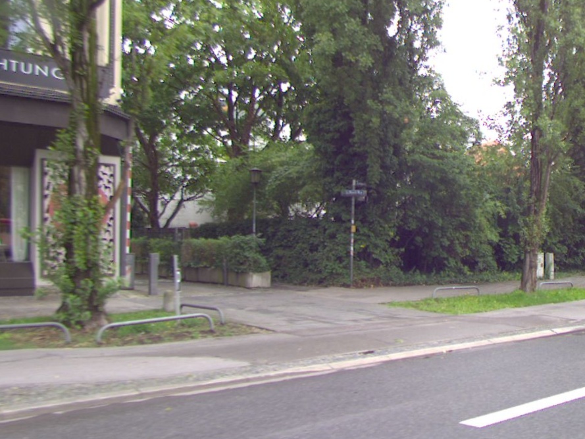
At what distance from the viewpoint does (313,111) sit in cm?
2341

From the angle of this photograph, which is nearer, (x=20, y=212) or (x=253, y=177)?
(x=20, y=212)

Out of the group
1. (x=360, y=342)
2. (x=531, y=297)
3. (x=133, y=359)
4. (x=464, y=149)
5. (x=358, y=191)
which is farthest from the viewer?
(x=464, y=149)

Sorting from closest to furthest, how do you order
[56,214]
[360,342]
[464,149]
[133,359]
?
[133,359] → [360,342] → [56,214] → [464,149]

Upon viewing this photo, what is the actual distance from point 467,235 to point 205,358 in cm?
1764

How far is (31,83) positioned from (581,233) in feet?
77.0

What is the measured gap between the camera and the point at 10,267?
1678 cm

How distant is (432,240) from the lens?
2503 cm

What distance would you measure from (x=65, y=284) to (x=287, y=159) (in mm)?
14022

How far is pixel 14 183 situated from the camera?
56.9 ft

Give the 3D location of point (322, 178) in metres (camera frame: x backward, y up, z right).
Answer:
(-22.16, 1.32, 1.05)

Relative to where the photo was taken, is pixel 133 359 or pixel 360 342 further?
pixel 360 342

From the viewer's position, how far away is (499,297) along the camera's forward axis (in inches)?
679

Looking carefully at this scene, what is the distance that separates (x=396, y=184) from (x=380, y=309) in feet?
26.3

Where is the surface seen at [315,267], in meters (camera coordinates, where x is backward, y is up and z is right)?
(-23.72, -1.66, 0.87)

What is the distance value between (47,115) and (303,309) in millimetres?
7100

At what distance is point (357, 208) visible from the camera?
22090mm

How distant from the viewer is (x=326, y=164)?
73.4 feet

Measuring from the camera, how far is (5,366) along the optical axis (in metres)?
8.41

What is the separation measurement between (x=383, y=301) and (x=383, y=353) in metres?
7.60

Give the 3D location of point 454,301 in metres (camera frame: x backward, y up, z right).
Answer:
(-16.38, -2.03, 4.17)

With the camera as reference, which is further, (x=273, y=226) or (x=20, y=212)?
(x=273, y=226)

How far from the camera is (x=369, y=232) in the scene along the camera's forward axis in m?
21.9
